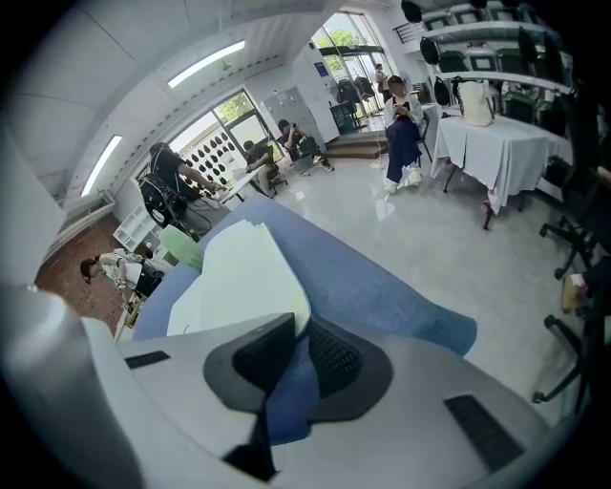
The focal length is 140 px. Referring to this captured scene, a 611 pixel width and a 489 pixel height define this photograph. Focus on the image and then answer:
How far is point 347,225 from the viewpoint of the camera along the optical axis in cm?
155.1

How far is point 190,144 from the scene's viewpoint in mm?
2671

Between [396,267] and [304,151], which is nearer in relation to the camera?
[396,267]

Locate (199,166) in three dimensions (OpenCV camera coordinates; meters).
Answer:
(-2.765, -2.016, 3.056)

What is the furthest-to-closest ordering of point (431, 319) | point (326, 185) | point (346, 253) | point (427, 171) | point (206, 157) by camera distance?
point (206, 157), point (326, 185), point (427, 171), point (346, 253), point (431, 319)

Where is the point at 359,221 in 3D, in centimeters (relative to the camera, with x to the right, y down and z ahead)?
(60.4, -24.2, 151.5)

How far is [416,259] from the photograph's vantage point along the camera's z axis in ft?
3.192

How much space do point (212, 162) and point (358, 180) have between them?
3631 mm

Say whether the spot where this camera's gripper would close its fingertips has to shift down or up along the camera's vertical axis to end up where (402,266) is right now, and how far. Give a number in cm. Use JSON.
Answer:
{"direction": "down", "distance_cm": 13.4}

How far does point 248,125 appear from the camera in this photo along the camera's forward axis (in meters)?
3.046

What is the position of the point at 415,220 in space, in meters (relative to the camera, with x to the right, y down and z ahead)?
(1.054, -0.218, 1.162)

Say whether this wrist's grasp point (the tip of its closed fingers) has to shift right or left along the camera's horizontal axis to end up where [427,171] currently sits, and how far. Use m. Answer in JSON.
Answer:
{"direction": "right", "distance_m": 1.593}

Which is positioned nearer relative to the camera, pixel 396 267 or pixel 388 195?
pixel 396 267

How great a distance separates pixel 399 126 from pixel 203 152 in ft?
13.678

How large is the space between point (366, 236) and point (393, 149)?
0.935 m

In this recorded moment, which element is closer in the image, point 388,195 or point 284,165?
point 388,195

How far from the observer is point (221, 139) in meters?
2.957

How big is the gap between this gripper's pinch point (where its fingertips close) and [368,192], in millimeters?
1948

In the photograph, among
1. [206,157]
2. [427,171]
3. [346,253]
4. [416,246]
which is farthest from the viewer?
[206,157]

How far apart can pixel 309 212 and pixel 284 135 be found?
194.3 cm

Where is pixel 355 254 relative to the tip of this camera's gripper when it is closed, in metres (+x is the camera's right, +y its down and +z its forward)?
(0.072, -0.039, 0.069)

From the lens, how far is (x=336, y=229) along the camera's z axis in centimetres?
160.5

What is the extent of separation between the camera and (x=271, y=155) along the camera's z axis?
2.851m

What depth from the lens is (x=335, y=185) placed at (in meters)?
2.187

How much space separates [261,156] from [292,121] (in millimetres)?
1161

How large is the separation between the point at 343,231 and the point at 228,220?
4.145 ft

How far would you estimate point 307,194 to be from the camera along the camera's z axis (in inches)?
95.08
